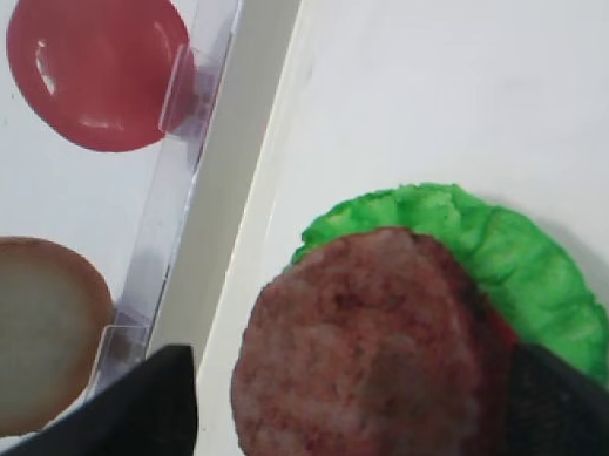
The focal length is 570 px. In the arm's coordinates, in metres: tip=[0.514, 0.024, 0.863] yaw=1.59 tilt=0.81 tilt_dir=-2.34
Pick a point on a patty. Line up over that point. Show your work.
Patty: pixel (361, 400)
Spot straight below the gripper: (422, 376)
Gap right in the image: about -0.019 m
Gap up in the image: about -0.007 m
Image right, in the arm's axes = (cos(yaw), sin(yaw)) = (cos(1.59), sin(1.59)) = (-0.019, 1.000)
Image up, in the arm's axes = (-sin(yaw), cos(yaw)) = (-1.000, -0.019)
Move = gap right * image right + gap up * image up = -0.019 * (-0.019, 1.000) + (-0.007) * (-1.000, -0.019) = (0.007, -0.019) m
New position = tip + move = (0.514, 0.024) + (0.007, -0.019) = (0.521, 0.005) m
Distance to move = sqrt(0.007^2 + (-0.019)^2) = 0.02025 m
Lined up already (within 0.02 m)? 0.02025 >= 0.02, so no
